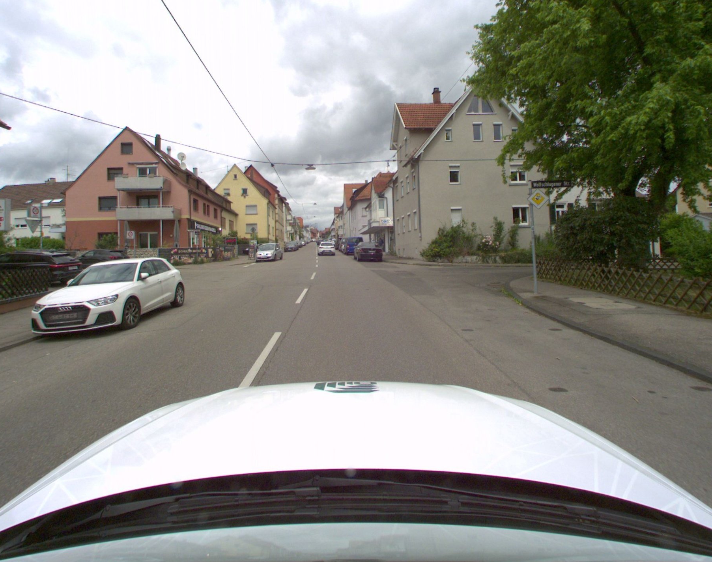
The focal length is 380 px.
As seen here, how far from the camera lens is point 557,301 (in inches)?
358

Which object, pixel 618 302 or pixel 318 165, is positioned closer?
pixel 618 302

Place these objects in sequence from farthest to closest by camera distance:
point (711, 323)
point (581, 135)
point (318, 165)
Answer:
point (318, 165) → point (581, 135) → point (711, 323)

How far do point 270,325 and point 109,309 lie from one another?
3.13m

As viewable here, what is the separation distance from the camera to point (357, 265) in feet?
79.8

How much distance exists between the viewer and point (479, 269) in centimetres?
2008

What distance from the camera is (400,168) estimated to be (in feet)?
104

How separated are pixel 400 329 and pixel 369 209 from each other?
4828 centimetres

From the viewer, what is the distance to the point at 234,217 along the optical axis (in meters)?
57.2

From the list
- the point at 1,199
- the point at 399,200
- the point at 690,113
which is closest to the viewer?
the point at 690,113

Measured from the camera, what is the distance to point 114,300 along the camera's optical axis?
24.2ft

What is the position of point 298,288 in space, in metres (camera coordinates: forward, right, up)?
(12.70, -1.94, -0.22)

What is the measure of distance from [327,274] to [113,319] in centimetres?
1098

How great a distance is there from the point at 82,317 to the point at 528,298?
383 inches

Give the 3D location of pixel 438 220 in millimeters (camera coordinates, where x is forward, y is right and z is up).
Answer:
(26261, 5664, 4122)

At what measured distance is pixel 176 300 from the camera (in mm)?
10041

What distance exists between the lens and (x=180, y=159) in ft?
140

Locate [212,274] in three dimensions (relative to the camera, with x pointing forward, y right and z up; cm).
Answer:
(2183, -828, 41)

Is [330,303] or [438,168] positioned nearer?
[330,303]

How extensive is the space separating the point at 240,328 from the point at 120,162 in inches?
1440

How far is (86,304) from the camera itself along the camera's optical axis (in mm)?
7037

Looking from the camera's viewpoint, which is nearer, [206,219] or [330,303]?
[330,303]

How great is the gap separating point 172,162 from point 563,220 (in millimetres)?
44056
